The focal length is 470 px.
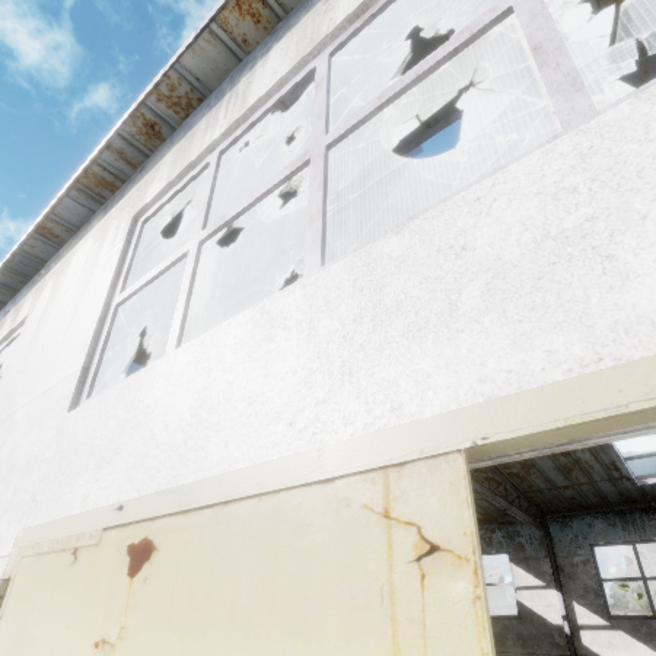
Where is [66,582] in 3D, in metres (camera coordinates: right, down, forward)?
(-1.27, 1.23, 2.04)

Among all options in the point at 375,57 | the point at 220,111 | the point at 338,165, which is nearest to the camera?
the point at 220,111

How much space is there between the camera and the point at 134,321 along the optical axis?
765 cm

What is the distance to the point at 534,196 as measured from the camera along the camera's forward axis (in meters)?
1.51

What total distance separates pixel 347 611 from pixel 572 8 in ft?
16.2

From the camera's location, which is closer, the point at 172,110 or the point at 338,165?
the point at 172,110

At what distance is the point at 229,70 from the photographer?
14.5 ft

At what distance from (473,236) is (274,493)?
106 cm

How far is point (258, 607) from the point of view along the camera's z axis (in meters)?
1.31

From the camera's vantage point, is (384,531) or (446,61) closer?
(384,531)

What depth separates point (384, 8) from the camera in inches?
122

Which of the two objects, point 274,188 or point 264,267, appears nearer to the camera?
point 274,188

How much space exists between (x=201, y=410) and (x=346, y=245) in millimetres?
4664

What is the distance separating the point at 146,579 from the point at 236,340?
1.09 metres

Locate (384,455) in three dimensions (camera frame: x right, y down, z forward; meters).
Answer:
(0.16, 0.37, 1.31)

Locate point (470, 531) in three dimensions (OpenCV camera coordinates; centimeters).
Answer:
(33, 47, 106)

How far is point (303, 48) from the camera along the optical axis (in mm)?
3467

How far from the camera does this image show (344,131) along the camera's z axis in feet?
8.63

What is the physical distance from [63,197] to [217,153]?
274cm

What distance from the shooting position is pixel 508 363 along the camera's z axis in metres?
1.27

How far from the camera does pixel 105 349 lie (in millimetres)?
3547

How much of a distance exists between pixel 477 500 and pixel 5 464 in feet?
48.2

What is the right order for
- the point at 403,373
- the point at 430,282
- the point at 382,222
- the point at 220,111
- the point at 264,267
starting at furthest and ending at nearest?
the point at 264,267
the point at 382,222
the point at 220,111
the point at 430,282
the point at 403,373
